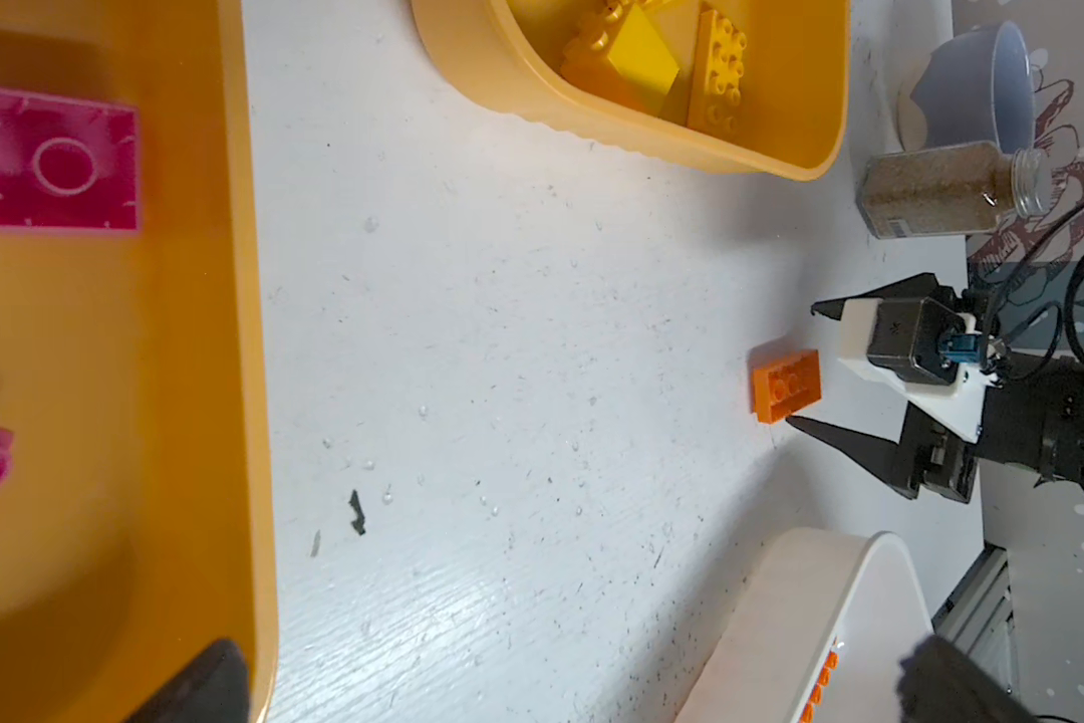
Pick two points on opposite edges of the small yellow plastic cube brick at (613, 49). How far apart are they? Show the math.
Physical span ≈ 5.1 cm
Edge pixels: (578, 33), (676, 78)
Apparent span = √((676 - 578)² + (78 - 33)²) = 108 px
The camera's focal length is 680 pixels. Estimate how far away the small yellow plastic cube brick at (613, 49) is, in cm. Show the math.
Depth = focal length × physical span / apparent span = 680 × 5.1 / 108 = 32.1 cm
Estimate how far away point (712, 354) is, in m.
0.393
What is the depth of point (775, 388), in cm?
41.8
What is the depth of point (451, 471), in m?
0.274
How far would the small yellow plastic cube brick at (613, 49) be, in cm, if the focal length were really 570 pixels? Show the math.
Depth = focal length × physical span / apparent span = 570 × 5.1 / 108 = 26.9 cm
